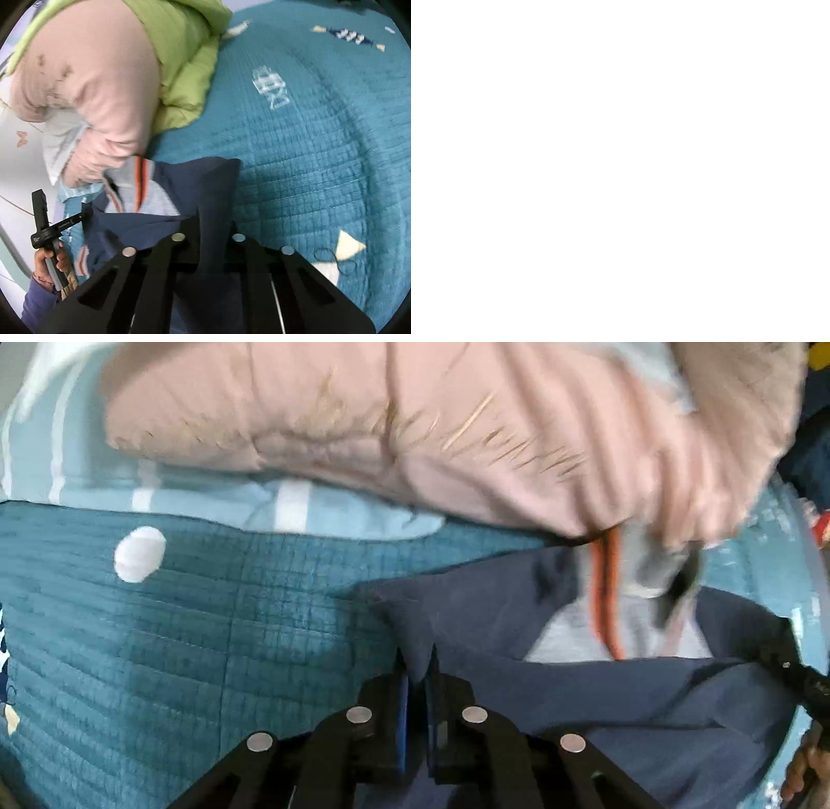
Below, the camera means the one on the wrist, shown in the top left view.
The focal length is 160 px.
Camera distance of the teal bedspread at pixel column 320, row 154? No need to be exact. 11 cm.
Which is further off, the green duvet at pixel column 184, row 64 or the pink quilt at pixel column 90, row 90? The green duvet.
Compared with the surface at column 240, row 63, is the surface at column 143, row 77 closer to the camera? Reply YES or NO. YES.
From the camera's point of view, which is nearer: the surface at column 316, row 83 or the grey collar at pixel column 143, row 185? The surface at column 316, row 83.
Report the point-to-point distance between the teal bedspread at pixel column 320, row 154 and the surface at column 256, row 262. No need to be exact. 11 cm.
